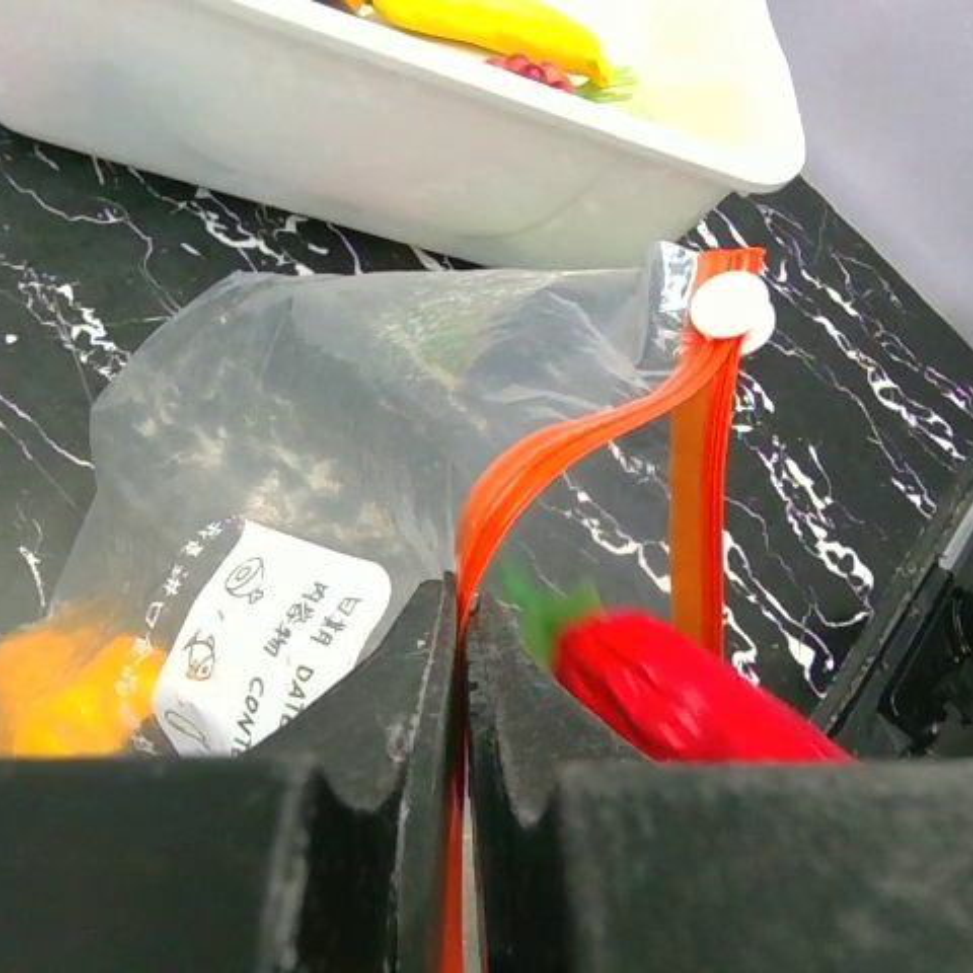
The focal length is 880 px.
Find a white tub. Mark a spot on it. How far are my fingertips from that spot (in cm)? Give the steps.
Where the fingertips would meet: pixel (458, 606), depth ≈ 14.9 cm
White tub: pixel (339, 122), depth ≈ 40.5 cm
Forward = object depth − fingertip depth = 40.5 − 14.9 = 25.6 cm
Right of the fingertips ≈ -5.9 cm
Down from the fingertips ≈ -19.1 cm
Straight-line distance = √(forward² + right² + down²) = √(25.6² + (-5.9)² + (-19.1)²) = 32.5 cm
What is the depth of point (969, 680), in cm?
52.5
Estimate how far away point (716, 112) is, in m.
0.489
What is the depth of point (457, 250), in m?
0.498
